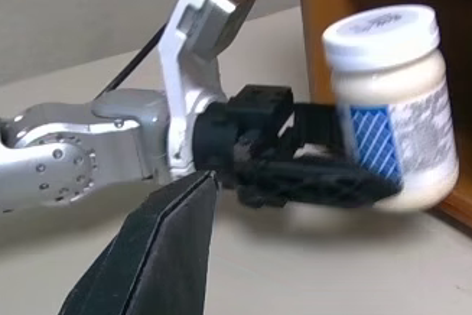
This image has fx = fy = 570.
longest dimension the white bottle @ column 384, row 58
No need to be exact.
10 centimetres
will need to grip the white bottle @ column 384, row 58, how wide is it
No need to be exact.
5 centimetres
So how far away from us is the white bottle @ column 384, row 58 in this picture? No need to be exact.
25 centimetres
